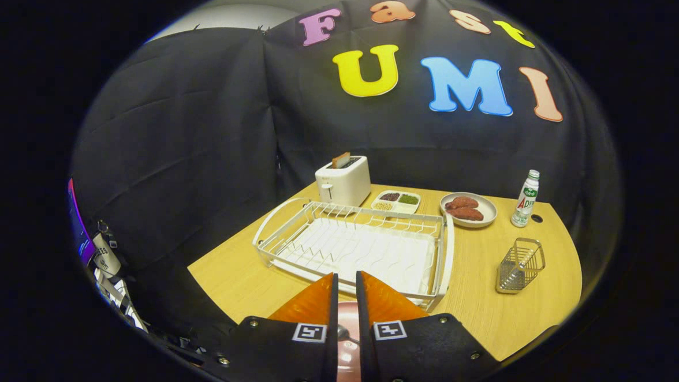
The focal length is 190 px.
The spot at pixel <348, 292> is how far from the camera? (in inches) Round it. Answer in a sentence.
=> In camera coordinates, the spot at pixel <348, 292> has a depth of 12 in.
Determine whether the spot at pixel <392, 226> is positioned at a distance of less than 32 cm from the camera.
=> no
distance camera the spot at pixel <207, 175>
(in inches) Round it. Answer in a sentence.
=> The distance between the lens and the spot at pixel <207, 175> is 30 in.
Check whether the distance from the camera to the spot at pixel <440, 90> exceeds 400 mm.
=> yes
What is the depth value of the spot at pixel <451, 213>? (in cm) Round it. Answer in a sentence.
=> Along the camera's viewing axis, the spot at pixel <451, 213> is 49 cm out.
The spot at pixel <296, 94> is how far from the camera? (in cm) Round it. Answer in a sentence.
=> The estimated depth of the spot at pixel <296, 94> from the camera is 87 cm.
